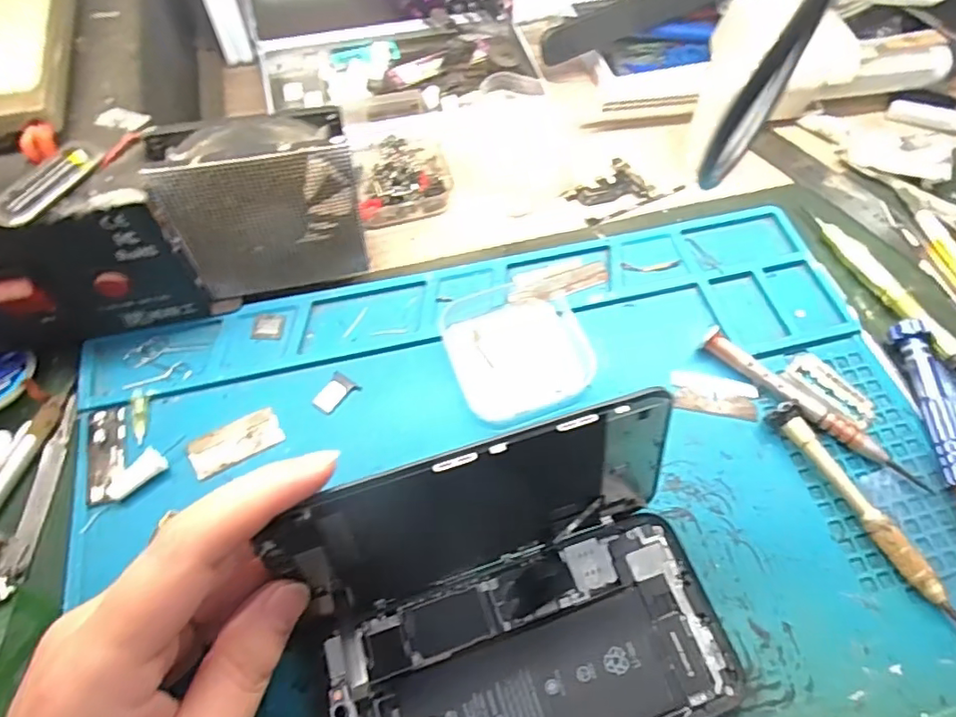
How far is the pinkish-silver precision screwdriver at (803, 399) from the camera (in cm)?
26.6
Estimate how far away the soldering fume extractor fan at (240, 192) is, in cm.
26.6
